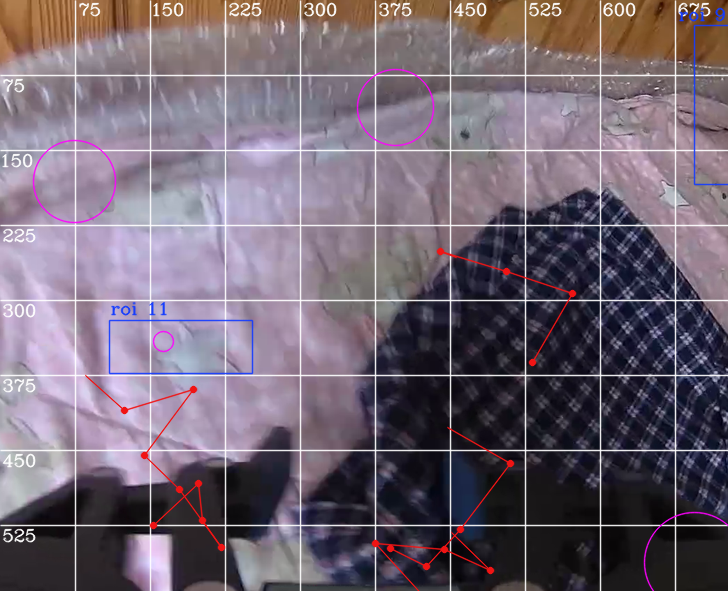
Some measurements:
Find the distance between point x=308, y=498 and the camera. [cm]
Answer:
15.8 cm
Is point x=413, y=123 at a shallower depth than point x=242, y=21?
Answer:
no
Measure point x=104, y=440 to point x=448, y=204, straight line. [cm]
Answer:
19.0 cm
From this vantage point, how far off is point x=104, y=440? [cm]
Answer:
15.4 cm
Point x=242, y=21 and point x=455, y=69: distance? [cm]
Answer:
12.7 cm
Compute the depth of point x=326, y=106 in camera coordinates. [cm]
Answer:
24.9 cm
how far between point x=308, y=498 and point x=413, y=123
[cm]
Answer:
20.4 cm
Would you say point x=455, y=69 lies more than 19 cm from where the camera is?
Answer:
yes
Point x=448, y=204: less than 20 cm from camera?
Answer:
no
